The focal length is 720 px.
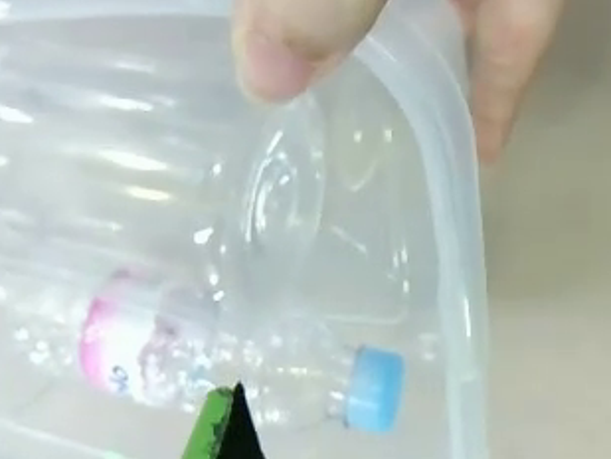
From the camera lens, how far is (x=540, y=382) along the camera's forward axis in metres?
0.396

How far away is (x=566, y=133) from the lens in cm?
32.2

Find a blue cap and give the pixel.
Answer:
(374, 386)

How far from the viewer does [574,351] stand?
37.8 centimetres

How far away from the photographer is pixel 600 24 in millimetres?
292
